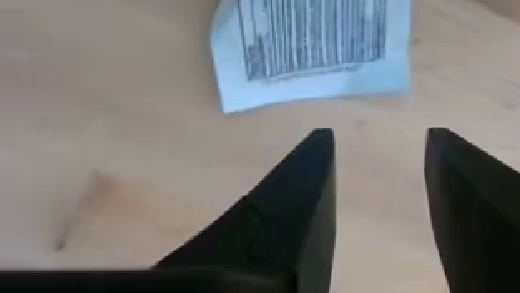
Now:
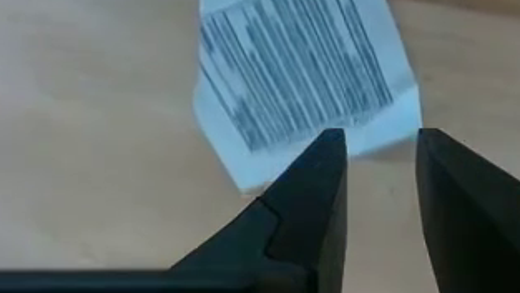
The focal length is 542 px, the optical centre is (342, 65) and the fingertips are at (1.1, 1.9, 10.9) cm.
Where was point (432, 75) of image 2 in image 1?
[420, 39]
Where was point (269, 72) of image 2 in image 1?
[296, 18]
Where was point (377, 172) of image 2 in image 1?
[352, 109]
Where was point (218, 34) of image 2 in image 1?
out of view
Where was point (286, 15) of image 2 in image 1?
out of view
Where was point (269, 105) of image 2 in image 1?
[282, 45]
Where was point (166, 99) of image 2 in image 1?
[178, 19]
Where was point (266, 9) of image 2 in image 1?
out of view
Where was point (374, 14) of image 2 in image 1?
out of view
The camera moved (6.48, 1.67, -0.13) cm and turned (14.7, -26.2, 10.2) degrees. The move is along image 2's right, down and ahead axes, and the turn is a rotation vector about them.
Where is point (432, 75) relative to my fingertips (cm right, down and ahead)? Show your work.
Match in image 1: (420, 39)
Lens distortion: small
Corrected for the turn = (420, 39) rotated by (-14.7, 26.2, -10.2) degrees = (724, 148)
Disparity in x = 724 - 432 = 292 px
Pixels from centre = 724 - 342 = 382 px
Depth = (focal length · move right - pixels from centre · move ahead) / disparity = (542 · 6.48 - 382 · (-0.13)) / 292 = (3512.16 - (-49.66)) / 292 = 3561.82 / 292 = 12.2 cm
Right of the camera = (x - centre x) · depth / focal length = (432 - 342) · 12.2 / 542 = 2.0 cm
Down from the camera = (y - centre y) · depth / focal length = (75 - 65) · 12.2 / 542 = 0.2 cm
From the fingertips = (right, down, depth) - fingertips = (2.0, 0.2, 12.2) - (1.1, 1.9, 10.9) = (0.9, -1.7, 1.3) cm
If I closed now, would that point be between the fingertips? no
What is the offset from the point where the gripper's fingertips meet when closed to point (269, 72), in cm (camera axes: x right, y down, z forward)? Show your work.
Match in image 1: (296, 18)
Lens distortion: small
Corrected for the turn = (296, 18) rotated by (-14.7, 26.2, -10.2) degrees = (560, 147)
Disparity in x = 560 - 269 = 291 px
Pixels from centre = 560 - 342 = 218 px
Depth = (focal length · move right - pixels from centre · move ahead) / disparity = (542 · 6.48 - 218 · (-0.13)) / 291 = (3512.16 - (-28.34)) / 291 = 3540.5 / 291 = 12.2 cm
Right of the camera = (x - centre x) · depth / focal length = (269 - 342) · 12.2 / 542 = -1.6 cm
Down from the camera = (y - centre y) · depth / focal length = (72 - 65) · 12.2 / 542 = 0.2 cm
From the fingertips = (right, down, depth) - fingertips = (-1.6, 0.2, 12.2) - (1.1, 1.9, 10.9) = (-2.7, -1.7, 1.3) cm
If I closed now, would that point be between the fingertips? no
